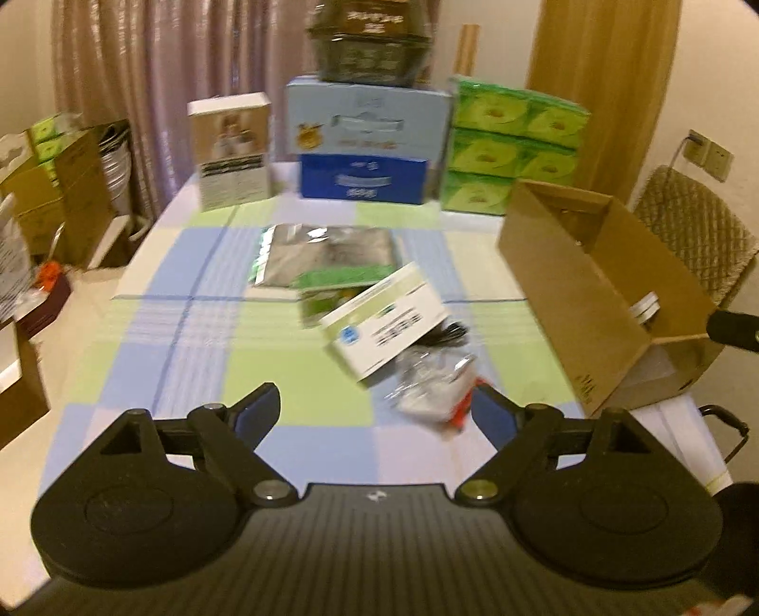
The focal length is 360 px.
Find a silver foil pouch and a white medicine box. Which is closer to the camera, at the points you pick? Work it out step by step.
Silver foil pouch: pixel (328, 253), depth ≈ 42.1 cm
White medicine box: pixel (384, 322), depth ≈ 34.6 cm
Depths: 34.6 < 42.1
Closer to the camera: white medicine box
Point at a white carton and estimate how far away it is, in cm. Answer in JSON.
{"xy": [233, 151], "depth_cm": 50.4}
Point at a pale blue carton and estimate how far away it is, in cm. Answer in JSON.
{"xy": [367, 118], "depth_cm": 51.7}
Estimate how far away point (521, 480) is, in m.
0.063
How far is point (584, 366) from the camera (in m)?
0.334
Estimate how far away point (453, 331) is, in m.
0.396
